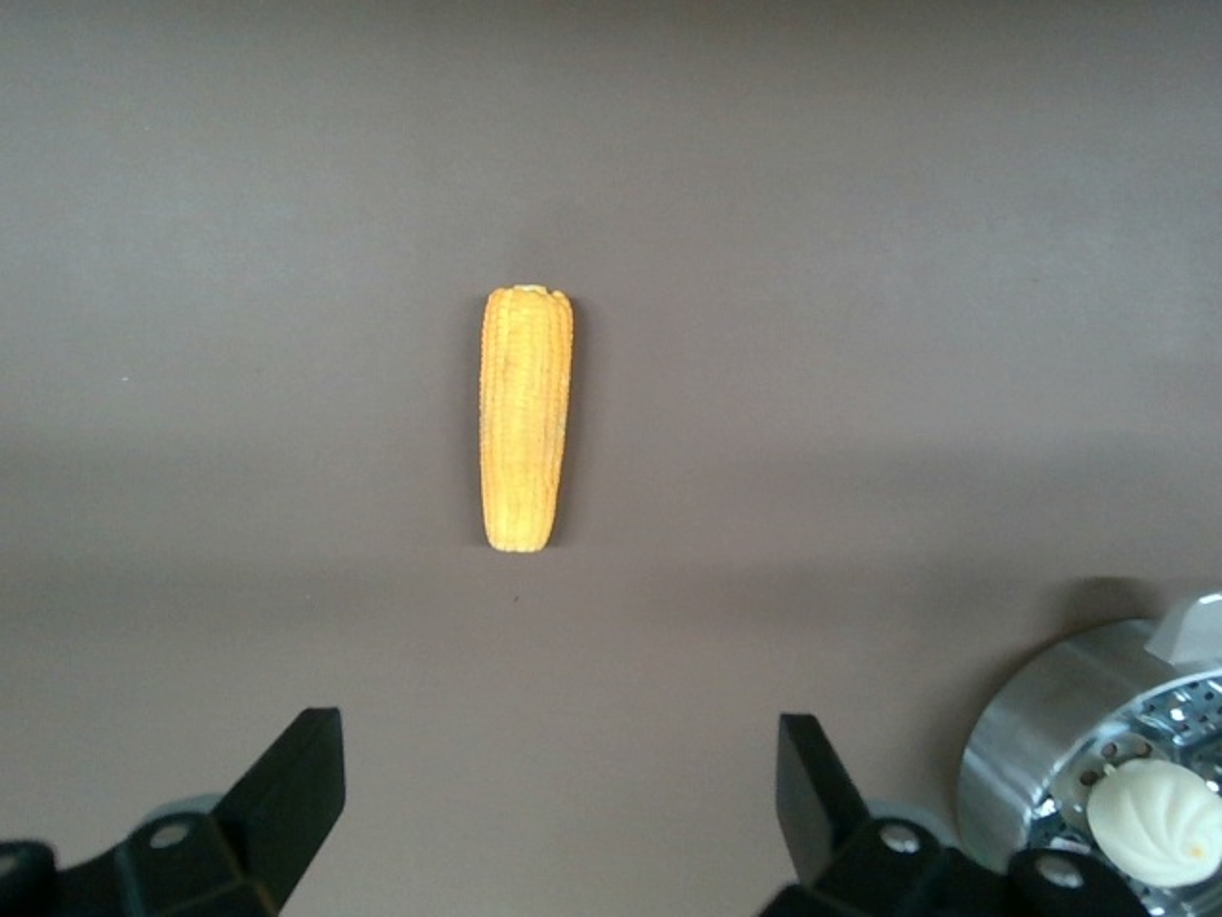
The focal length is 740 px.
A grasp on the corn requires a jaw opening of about 5 centimetres.
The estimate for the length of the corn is 15 centimetres.
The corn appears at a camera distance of 41 centimetres.
